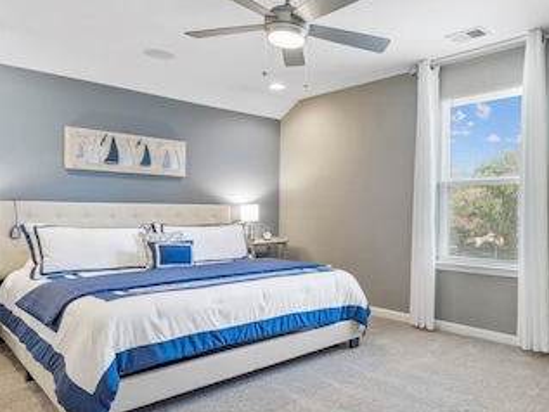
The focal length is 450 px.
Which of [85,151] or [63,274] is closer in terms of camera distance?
[63,274]

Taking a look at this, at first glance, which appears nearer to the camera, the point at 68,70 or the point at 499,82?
the point at 499,82

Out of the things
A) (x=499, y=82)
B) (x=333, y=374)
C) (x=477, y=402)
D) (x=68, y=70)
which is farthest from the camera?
(x=68, y=70)

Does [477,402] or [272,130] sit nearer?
[477,402]

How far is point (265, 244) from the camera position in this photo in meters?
5.60

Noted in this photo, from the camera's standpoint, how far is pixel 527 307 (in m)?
3.29

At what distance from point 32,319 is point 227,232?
202cm

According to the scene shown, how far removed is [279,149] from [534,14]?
11.9 ft

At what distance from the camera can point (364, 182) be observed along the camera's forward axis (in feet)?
16.1

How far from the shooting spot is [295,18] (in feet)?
8.99

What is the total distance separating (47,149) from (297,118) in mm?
2719

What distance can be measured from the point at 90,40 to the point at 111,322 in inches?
103

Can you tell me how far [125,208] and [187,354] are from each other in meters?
2.52

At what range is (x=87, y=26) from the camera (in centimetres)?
382

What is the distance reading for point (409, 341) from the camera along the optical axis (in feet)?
12.3

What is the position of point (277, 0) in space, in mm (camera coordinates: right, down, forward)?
(59, -1431, 3206)

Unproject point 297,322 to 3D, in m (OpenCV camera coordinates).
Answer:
(0.19, 0.86, 3.29)

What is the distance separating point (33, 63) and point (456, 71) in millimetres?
3820

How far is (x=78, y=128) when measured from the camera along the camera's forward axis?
4749 mm

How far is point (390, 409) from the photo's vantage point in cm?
254

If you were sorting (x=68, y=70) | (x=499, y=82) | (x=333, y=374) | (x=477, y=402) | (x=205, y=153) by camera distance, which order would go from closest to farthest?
(x=477, y=402)
(x=333, y=374)
(x=499, y=82)
(x=68, y=70)
(x=205, y=153)

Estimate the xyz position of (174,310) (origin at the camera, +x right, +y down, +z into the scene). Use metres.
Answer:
(-0.55, 0.62, 2.77)

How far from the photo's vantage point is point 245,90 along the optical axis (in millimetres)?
5354
